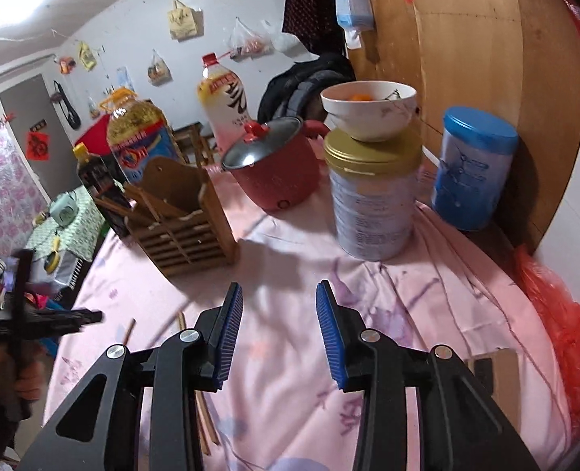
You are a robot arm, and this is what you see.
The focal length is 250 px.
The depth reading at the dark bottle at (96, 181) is 44 centimeters.
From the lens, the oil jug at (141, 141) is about 47 centimeters away.
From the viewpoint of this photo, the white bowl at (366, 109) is 22 centimeters away.
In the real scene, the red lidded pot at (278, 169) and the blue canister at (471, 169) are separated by 31 centimeters, point to point.
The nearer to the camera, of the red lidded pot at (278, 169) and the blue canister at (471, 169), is the blue canister.
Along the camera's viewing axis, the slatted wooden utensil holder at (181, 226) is 34 centimeters out.
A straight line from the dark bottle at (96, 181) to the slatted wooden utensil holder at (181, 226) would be 32 centimeters long.
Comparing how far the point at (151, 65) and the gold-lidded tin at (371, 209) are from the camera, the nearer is the gold-lidded tin at (371, 209).
